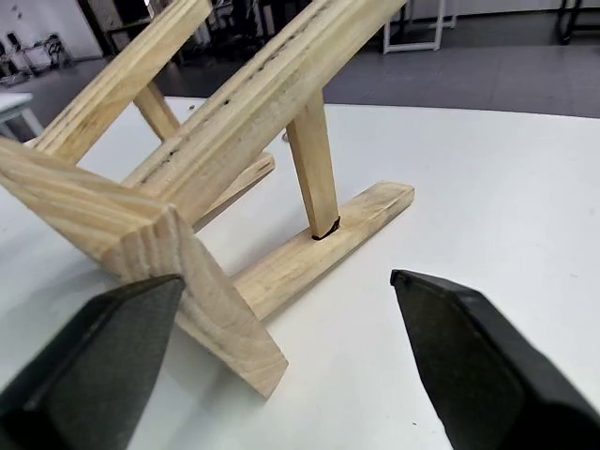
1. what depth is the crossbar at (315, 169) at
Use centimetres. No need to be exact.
Close to 19 centimetres.
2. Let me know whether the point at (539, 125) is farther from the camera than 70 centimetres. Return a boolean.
false
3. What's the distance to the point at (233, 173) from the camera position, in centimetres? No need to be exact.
Approximately 13 centimetres.
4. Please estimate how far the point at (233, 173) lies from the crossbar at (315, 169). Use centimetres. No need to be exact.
It comes to 7 centimetres.
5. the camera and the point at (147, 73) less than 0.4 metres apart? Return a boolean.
true
